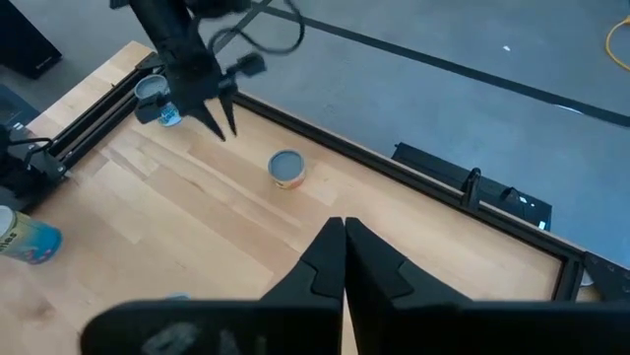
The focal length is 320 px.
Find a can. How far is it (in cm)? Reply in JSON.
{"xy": [285, 167], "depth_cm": 56.7}
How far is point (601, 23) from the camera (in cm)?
185.1
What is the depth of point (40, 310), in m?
0.51
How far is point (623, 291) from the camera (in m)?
0.43
